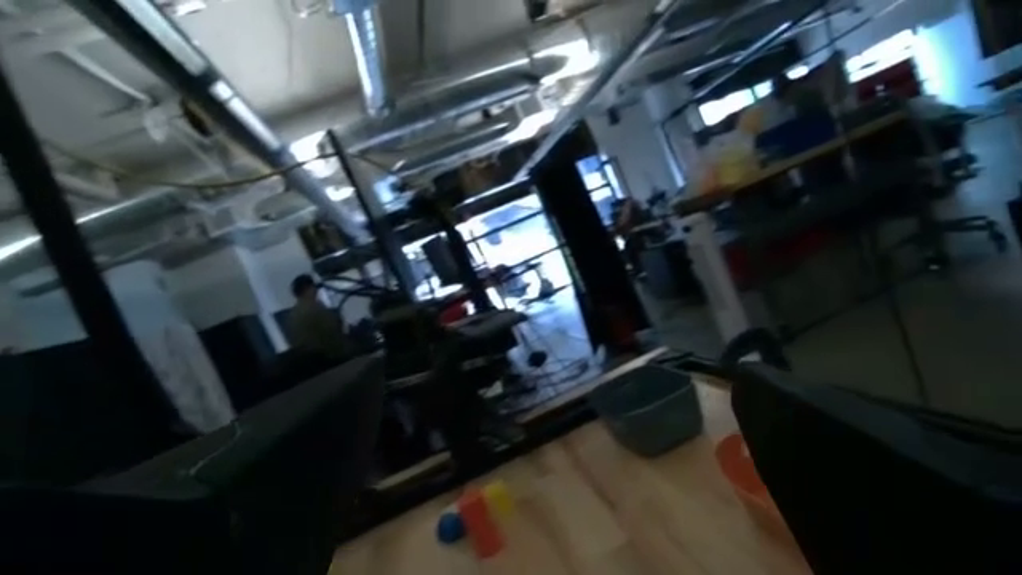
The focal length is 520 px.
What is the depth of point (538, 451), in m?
0.76
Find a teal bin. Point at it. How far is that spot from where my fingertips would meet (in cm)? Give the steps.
Where the fingertips would meet: pixel (565, 378), depth: about 10.9 cm
Teal bin: pixel (655, 417), depth: about 58.4 cm
Ahead = object depth - fingertip depth = 58.4 - 10.9 = 47.5 cm
Right of the fingertips: about 14.7 cm
Down from the fingertips: about 12.5 cm
Distance = sqrt(ahead^2 + right^2 + down^2) = sqrt(47.5^2 + 14.7^2 + 12.5^2) = 51.3 cm
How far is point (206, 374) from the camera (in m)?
4.64
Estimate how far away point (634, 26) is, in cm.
463.8
